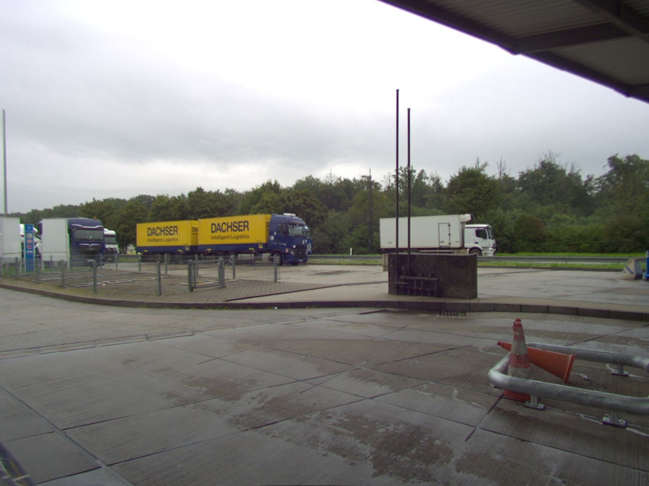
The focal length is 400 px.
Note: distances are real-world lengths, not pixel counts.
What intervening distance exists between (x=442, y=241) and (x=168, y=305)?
1197 inches

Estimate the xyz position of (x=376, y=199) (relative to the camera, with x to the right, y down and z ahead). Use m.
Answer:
(6.38, -5.32, 50.46)

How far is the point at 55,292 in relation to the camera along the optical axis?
42.0ft

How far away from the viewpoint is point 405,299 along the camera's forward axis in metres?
9.72

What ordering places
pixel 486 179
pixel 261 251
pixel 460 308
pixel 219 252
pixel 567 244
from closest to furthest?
1. pixel 460 308
2. pixel 261 251
3. pixel 219 252
4. pixel 567 244
5. pixel 486 179

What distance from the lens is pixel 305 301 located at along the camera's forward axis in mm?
9682

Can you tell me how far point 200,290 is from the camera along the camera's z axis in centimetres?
1205

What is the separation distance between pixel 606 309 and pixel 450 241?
28664mm

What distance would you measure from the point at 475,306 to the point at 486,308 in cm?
24

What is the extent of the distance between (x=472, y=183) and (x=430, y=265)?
123 feet

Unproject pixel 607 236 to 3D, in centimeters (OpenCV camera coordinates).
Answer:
(2533, -54, 3734)

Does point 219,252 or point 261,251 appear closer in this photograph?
point 261,251

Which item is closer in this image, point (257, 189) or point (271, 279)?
point (271, 279)

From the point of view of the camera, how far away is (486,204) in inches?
1723

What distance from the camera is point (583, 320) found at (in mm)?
7772

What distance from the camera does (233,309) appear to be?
9528 millimetres

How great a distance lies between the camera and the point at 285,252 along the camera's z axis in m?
30.4

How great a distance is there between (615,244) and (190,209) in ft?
169

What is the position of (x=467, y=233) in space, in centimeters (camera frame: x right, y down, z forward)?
(1241, -83, 3564)

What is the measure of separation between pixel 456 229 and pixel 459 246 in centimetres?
152

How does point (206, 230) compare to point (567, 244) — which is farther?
point (567, 244)

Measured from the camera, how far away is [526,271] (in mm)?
22422

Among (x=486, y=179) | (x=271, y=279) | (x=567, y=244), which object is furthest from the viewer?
(x=486, y=179)
